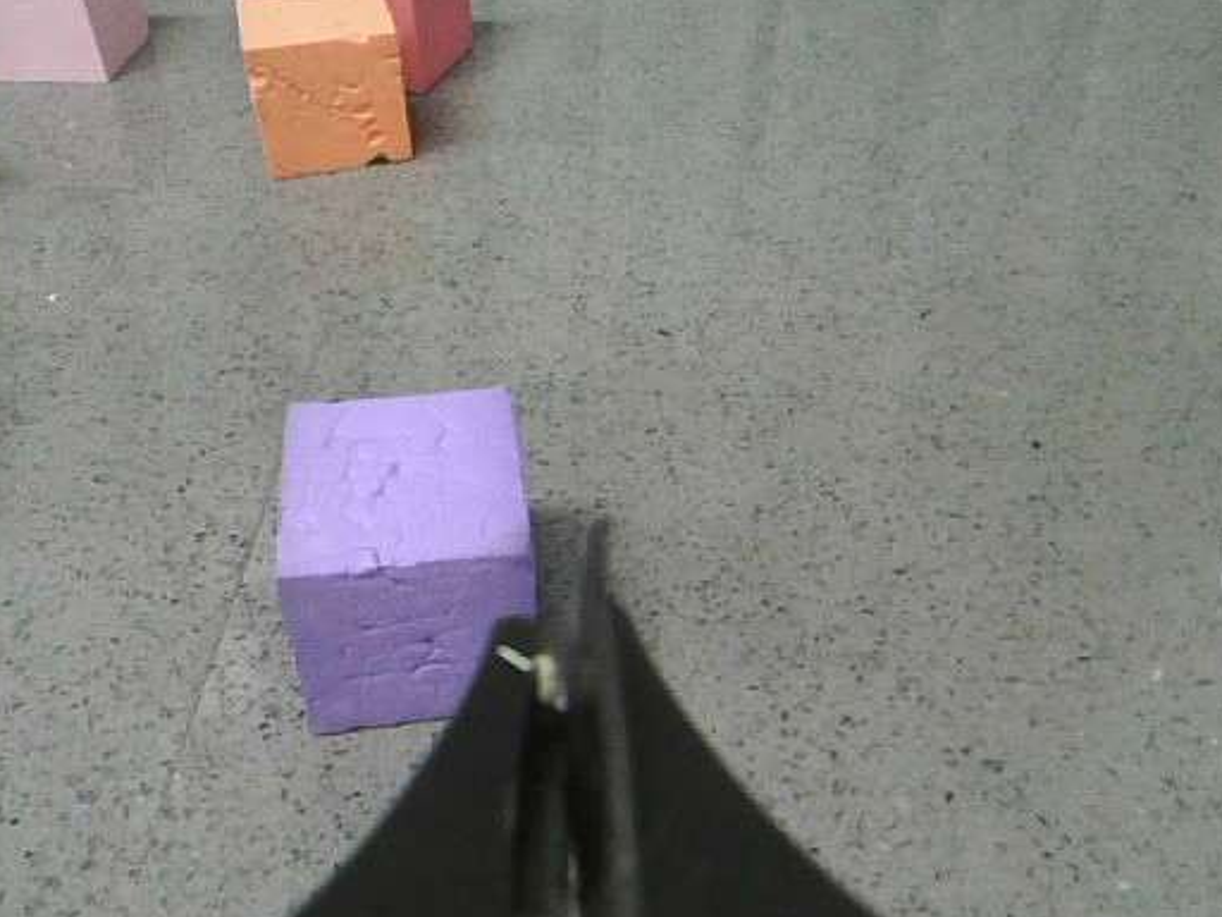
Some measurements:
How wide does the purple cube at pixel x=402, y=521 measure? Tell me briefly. About 5.7 centimetres across.
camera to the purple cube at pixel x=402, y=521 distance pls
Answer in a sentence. The purple cube at pixel x=402, y=521 sits about 27.4 centimetres away.
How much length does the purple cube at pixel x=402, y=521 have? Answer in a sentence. I make the purple cube at pixel x=402, y=521 about 8.1 centimetres.
